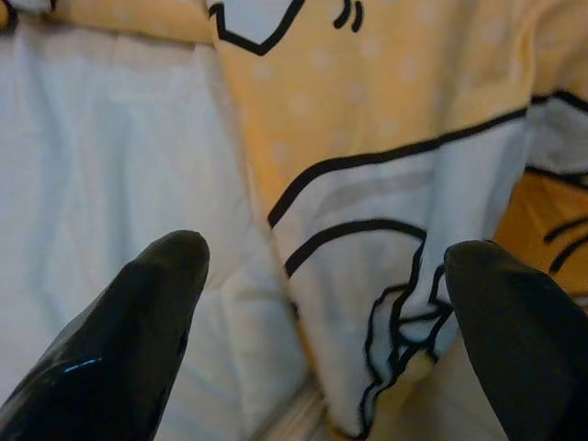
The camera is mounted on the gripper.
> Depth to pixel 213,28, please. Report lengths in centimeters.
Measured from the camera, pixel 213,28 is 20.7 centimeters away.
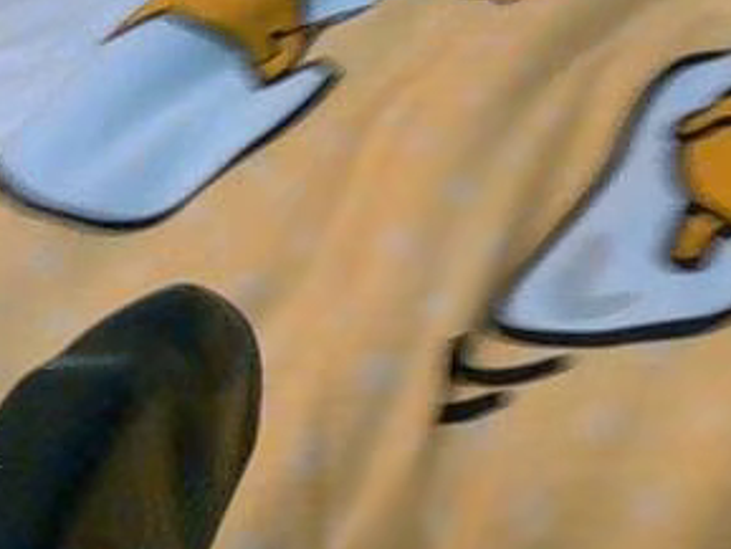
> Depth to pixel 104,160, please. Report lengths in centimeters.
Measured from the camera, pixel 104,160 is 36.8 centimeters away.
